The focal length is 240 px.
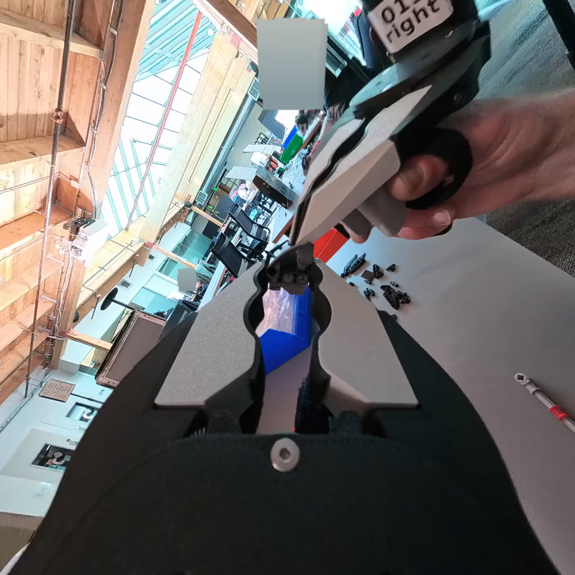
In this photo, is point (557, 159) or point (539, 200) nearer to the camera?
point (557, 159)

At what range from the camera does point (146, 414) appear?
60 millimetres

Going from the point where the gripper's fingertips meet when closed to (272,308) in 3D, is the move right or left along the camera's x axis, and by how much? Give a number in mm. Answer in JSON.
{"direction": "left", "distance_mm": 35}

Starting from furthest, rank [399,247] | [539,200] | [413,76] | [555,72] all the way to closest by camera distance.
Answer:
[555,72], [539,200], [399,247], [413,76]

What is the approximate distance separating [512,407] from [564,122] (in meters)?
0.205

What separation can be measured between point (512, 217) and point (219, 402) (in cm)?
146.0

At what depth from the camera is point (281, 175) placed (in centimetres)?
262.1

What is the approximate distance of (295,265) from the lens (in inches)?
4.98

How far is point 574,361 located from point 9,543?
8.261 metres

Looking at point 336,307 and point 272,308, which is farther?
point 272,308

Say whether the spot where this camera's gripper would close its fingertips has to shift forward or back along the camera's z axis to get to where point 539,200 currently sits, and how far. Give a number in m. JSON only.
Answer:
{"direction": "forward", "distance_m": 0.850}

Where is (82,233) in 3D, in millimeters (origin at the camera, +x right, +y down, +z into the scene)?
(-3231, -858, 3808)

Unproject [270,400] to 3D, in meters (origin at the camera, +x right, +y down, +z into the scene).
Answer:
(-0.036, 0.244, 0.520)

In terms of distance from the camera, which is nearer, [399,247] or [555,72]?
[399,247]

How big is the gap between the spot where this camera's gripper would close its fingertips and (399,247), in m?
0.332

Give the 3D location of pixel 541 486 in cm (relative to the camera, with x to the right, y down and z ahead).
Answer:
(17.6, 13.8, 16.7)

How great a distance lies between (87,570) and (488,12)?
3.735 meters

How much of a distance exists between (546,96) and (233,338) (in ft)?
0.718

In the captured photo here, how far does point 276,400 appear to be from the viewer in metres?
0.499

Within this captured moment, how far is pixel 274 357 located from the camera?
53.1cm

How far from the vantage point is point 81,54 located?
9.747 feet

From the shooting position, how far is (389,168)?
4.56 inches

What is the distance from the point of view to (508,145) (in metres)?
0.141

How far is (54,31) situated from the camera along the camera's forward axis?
2453 millimetres

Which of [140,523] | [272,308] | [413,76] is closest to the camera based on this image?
[140,523]

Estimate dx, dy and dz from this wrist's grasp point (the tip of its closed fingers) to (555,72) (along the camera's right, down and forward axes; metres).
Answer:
(1.392, -1.106, 1.103)

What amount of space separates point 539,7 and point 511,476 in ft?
9.499
